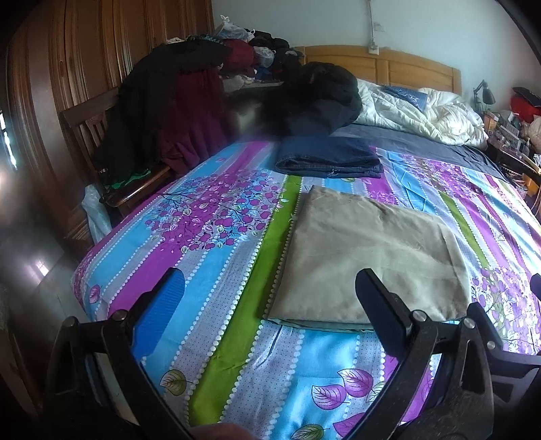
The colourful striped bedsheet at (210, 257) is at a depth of 35.3cm.
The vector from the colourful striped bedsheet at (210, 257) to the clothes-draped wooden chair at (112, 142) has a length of 95.7cm.
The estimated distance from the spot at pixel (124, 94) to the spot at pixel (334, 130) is 111.0cm.
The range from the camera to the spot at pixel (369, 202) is 39.7cm.
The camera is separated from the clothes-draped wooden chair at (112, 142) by 80.6cm.
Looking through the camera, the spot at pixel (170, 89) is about 77.6cm away.
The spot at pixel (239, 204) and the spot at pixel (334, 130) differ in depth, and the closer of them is the spot at pixel (239, 204).
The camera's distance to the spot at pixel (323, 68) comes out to 103.6cm.
